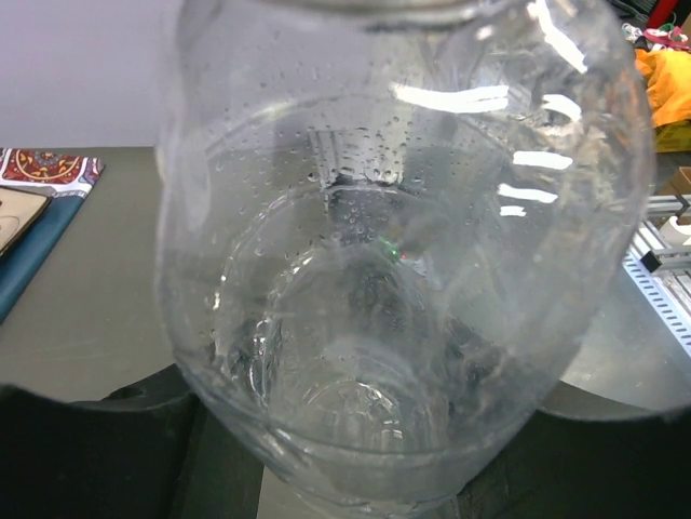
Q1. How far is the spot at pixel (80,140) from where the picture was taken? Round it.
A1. Roughly 0.73 m.

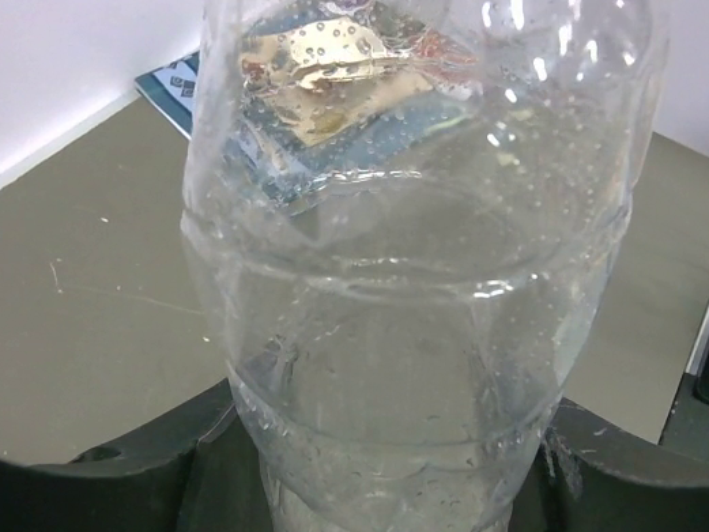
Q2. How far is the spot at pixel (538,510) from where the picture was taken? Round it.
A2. Roughly 0.08 m.

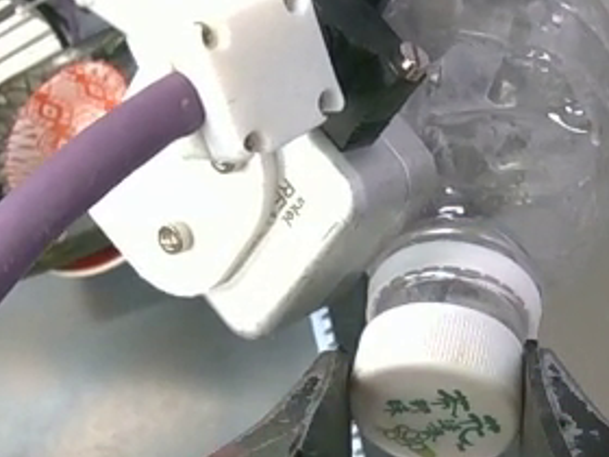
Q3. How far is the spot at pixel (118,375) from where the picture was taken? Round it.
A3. Roughly 0.68 m.

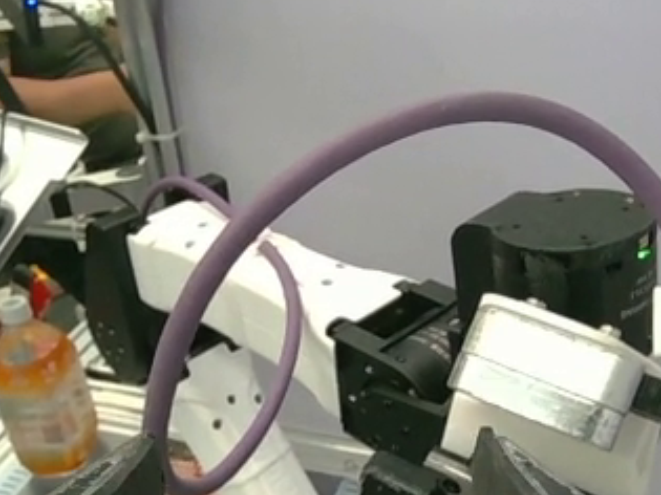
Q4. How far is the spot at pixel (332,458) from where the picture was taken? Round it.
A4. Roughly 0.88 m.

